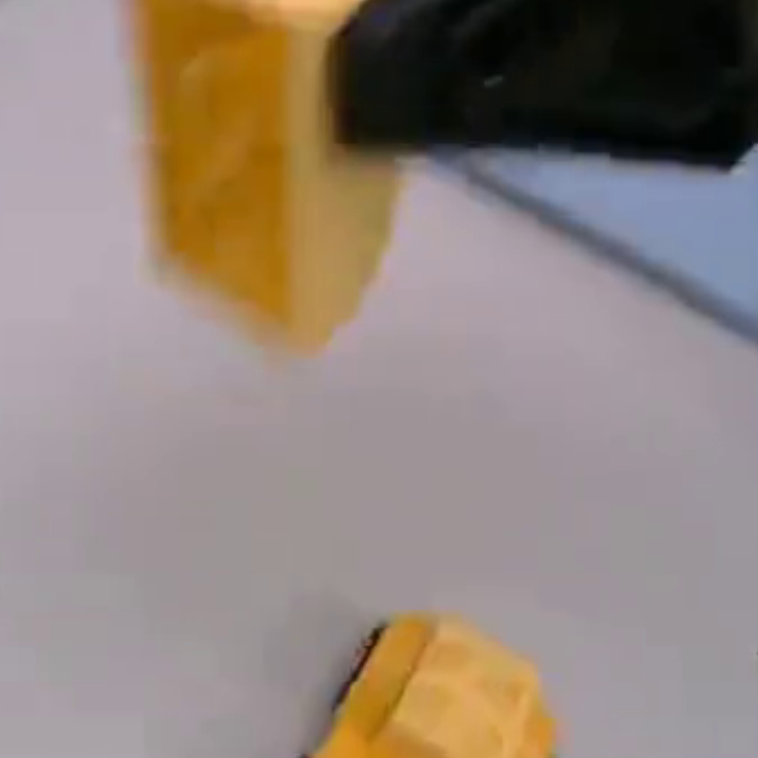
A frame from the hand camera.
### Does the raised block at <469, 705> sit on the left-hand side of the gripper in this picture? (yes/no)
No

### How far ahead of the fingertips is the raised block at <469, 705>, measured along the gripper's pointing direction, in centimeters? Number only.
9.4

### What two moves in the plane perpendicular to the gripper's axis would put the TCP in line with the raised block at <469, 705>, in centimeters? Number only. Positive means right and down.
(3.3, 11.8)

